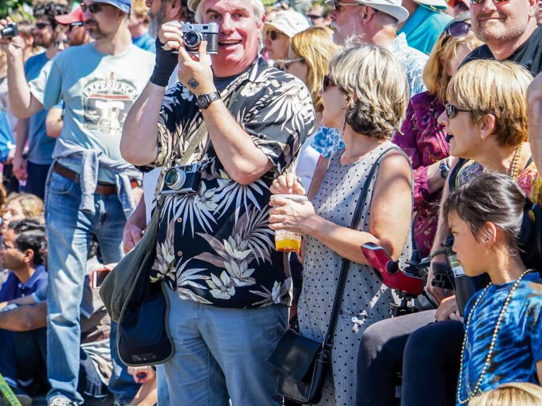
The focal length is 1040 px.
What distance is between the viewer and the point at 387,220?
12.0ft

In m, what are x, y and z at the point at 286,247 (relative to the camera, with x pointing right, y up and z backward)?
(0.05, -0.15, -3.56)

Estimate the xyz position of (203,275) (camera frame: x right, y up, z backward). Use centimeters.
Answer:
(-24, -26, -366)

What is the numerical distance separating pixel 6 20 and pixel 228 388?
3.55 meters

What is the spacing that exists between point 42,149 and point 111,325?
7.37ft

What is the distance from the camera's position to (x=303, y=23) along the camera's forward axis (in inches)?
243

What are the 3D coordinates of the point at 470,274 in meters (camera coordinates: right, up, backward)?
(0.61, -0.22, -3.22)

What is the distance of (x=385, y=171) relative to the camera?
145 inches

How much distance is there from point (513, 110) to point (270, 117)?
32.8 inches

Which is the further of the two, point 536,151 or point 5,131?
point 5,131

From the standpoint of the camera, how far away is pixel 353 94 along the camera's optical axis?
3.77 metres

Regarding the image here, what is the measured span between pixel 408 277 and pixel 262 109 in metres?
0.78

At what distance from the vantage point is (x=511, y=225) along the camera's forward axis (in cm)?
316

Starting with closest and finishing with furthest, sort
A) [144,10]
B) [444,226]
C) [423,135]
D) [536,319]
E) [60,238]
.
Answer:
[536,319] < [444,226] < [423,135] < [60,238] < [144,10]

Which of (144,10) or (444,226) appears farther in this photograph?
(144,10)

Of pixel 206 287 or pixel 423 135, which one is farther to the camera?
pixel 423 135

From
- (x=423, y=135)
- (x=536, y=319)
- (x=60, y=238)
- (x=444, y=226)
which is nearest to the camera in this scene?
(x=536, y=319)

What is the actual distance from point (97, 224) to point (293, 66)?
4.81 feet

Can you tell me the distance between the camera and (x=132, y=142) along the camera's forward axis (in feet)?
12.2

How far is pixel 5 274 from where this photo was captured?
23.8 feet

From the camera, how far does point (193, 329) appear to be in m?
3.72

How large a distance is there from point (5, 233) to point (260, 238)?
3159mm

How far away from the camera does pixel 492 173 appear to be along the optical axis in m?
3.24
